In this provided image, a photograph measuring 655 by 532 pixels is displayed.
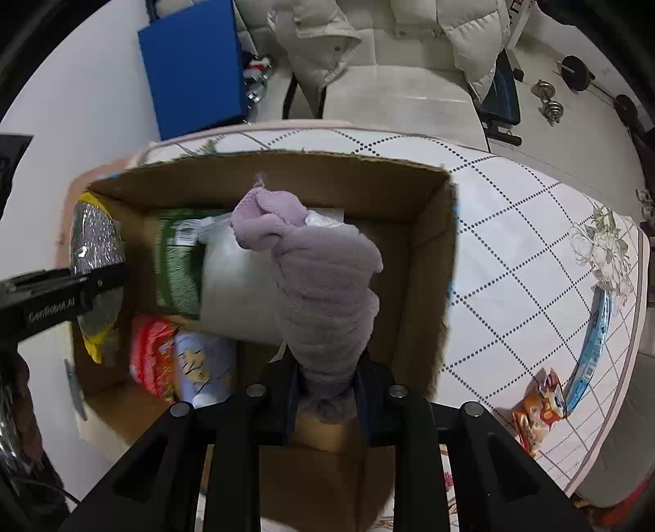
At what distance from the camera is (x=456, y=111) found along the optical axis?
0.476 metres

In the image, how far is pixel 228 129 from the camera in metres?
0.266

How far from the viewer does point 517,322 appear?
0.198m

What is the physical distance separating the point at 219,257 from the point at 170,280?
0.224 ft

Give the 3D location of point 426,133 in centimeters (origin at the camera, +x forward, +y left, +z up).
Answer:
(49.3, -24.1, 34.3)

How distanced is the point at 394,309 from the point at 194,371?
8.13 inches

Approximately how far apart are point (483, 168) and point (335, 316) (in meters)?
0.232

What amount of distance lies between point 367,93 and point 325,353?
66.6 cm

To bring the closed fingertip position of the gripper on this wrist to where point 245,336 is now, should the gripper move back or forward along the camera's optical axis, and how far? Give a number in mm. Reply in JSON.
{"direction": "forward", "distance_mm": 61}

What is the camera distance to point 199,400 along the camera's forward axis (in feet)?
0.726

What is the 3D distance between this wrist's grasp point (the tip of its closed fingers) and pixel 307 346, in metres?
0.044

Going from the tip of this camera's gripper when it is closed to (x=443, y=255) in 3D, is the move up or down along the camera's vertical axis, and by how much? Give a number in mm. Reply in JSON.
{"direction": "up", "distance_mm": 48}

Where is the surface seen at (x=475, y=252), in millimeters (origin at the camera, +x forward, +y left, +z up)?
(206, -141, 24)

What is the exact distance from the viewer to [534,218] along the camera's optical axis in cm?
19.2

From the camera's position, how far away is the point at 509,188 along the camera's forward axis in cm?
19.6

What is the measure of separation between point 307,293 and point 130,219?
0.296 meters

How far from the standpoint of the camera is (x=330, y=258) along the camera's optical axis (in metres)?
0.077

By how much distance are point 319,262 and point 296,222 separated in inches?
0.68

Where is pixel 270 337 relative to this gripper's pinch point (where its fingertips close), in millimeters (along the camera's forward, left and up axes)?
(56, 42, -8)

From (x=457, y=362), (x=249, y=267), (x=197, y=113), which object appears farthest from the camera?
(x=197, y=113)

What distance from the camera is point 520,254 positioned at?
197 mm

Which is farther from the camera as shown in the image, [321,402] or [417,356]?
[417,356]

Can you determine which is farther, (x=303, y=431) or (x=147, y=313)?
(x=147, y=313)

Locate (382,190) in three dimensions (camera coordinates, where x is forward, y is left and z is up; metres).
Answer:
(0.149, -0.036, 0.055)

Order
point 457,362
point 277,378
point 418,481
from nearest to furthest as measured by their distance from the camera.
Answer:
1. point 418,481
2. point 277,378
3. point 457,362

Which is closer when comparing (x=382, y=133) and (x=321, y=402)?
(x=321, y=402)

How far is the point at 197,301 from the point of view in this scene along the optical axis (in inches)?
8.37
